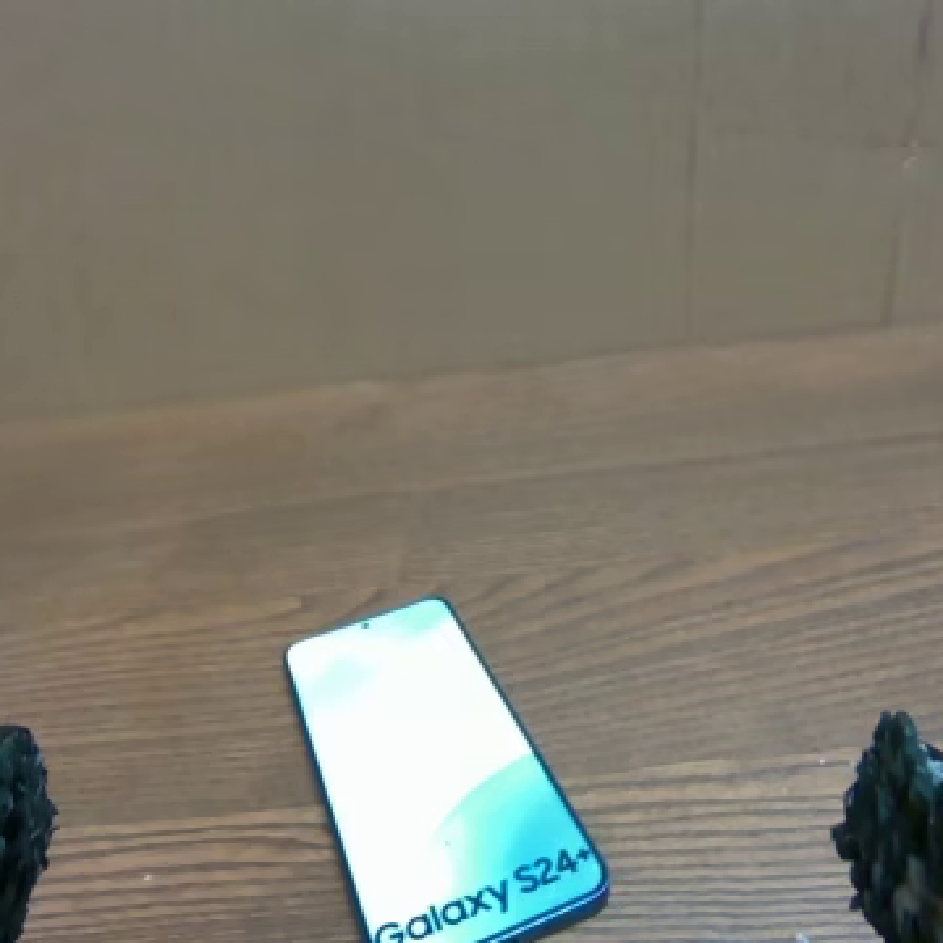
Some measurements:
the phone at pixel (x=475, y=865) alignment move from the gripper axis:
right: 0.4 cm, then down: 15.3 cm
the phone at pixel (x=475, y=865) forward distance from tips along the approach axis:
11.2 cm
